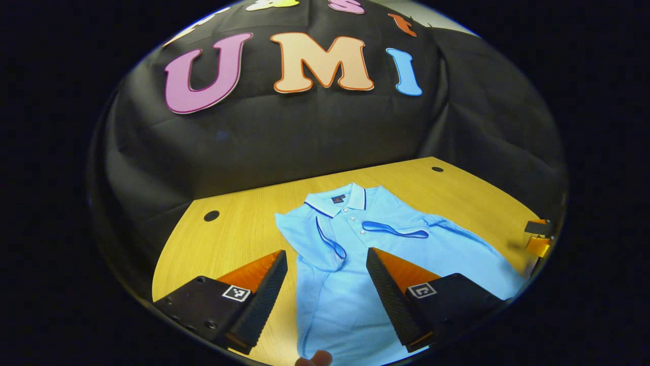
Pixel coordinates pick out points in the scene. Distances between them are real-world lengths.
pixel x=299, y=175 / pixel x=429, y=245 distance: 18 inches.
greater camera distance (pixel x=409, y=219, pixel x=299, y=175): Pixel x=299, y=175.
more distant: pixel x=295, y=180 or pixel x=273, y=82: Pixel x=295, y=180.
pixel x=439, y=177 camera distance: 19 inches.
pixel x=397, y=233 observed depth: 11 inches.
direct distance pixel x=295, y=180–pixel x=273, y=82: 15 inches.
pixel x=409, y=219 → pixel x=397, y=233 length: 2 inches.
